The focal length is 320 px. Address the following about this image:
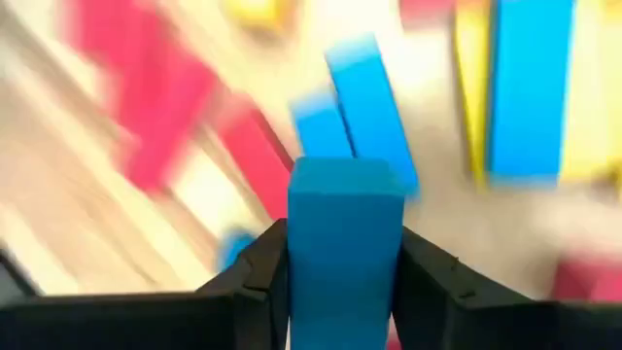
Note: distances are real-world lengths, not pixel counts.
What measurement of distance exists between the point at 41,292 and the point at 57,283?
2.8cm

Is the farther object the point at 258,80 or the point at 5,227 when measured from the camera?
the point at 5,227

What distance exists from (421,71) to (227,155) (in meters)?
0.122

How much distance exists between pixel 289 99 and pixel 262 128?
23mm

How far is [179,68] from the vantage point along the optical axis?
0.600 feet

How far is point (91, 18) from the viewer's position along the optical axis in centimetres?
19.7

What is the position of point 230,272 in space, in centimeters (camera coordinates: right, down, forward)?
(-1.7, 2.0, 6.6)

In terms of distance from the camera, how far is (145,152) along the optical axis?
0.663ft

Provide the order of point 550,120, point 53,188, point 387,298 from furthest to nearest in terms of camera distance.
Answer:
point 53,188 > point 550,120 > point 387,298

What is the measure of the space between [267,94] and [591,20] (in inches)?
5.80

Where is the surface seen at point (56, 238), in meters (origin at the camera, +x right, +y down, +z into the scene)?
(-0.220, 0.053, 0.266)

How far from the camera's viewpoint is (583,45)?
0.119 m

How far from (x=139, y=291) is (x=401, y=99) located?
0.238 metres

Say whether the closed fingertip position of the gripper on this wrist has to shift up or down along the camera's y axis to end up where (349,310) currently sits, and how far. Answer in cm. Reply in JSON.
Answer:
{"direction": "down", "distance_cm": 1.7}

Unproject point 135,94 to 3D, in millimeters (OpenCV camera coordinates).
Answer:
(-113, -52, 197)

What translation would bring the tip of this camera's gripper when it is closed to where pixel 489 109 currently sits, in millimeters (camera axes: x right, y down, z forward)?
(63, -47, 20)

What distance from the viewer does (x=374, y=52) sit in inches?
5.80

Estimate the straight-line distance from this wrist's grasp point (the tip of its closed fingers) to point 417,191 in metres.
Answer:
0.071

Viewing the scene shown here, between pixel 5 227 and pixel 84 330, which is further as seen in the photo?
pixel 5 227

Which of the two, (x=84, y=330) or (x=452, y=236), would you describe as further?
(x=452, y=236)

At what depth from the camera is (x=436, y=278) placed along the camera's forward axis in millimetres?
65

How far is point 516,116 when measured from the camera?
120 millimetres

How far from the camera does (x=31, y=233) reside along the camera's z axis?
0.276 meters

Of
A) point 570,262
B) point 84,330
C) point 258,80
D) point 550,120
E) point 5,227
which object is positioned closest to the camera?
point 84,330

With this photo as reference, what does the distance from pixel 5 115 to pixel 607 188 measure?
1.355 ft

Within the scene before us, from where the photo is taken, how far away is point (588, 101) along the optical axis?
0.122 metres

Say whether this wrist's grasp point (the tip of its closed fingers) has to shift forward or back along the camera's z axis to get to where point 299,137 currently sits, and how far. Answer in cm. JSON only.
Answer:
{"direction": "forward", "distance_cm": 5.5}
